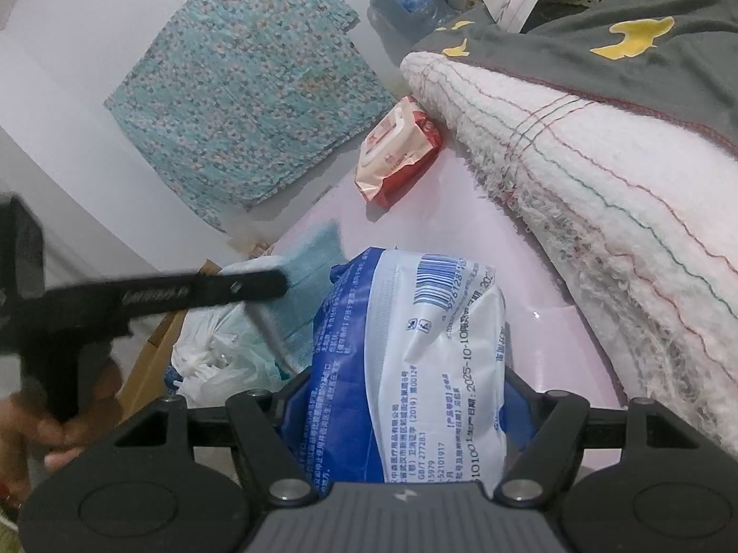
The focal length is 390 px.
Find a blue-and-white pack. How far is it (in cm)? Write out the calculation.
Position in the image: (410, 332)
Edge pixels: (311, 370), (504, 370)
Apparent size = 504 - 311 = 193 px
Real size ≈ 5.9 cm
Depth = focal length × real size / apparent size = 390 × 5.9 / 193 = 11.9 cm
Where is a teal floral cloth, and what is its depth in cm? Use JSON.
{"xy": [252, 82], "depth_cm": 161.4}
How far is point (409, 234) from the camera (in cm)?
39.7
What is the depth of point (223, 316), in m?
0.350
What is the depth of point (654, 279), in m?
0.136
